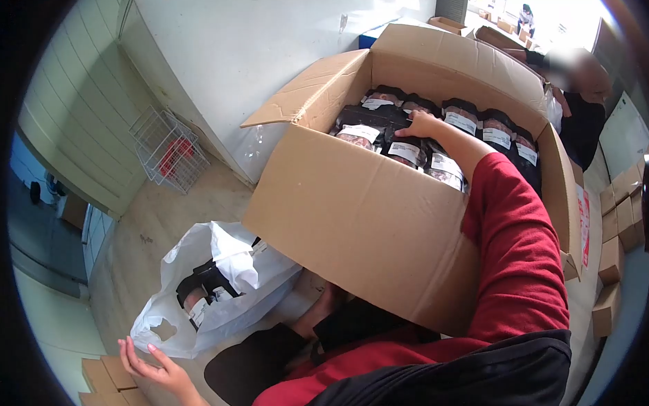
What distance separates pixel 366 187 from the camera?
312 mm

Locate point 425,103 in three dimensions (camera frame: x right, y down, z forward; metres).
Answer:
(0.311, -0.310, 0.555)

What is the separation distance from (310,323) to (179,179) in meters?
0.893

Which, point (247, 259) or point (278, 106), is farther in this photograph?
point (278, 106)

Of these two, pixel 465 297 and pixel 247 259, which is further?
pixel 247 259

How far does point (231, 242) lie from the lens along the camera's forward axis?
0.309 meters

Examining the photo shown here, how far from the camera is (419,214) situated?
0.284 meters

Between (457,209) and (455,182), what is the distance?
0.463ft

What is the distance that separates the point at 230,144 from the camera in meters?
0.579

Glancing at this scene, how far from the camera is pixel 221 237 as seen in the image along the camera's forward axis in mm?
315

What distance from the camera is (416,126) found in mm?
401

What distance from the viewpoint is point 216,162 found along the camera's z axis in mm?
903

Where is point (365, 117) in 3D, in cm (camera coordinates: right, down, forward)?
(10.6, -22.7, 52.6)

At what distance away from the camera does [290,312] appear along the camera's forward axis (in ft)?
1.926

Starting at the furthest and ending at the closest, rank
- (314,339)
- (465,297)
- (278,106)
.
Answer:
(314,339) > (278,106) > (465,297)

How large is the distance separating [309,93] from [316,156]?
0.192 meters

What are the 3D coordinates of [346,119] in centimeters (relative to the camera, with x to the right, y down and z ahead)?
(5.5, -21.7, 52.6)

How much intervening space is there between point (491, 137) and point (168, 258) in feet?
2.708

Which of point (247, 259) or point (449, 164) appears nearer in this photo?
point (247, 259)

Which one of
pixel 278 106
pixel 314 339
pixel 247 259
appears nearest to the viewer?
pixel 247 259

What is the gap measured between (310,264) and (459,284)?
0.741 ft

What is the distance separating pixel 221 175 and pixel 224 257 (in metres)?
0.696

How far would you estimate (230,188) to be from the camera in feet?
2.754
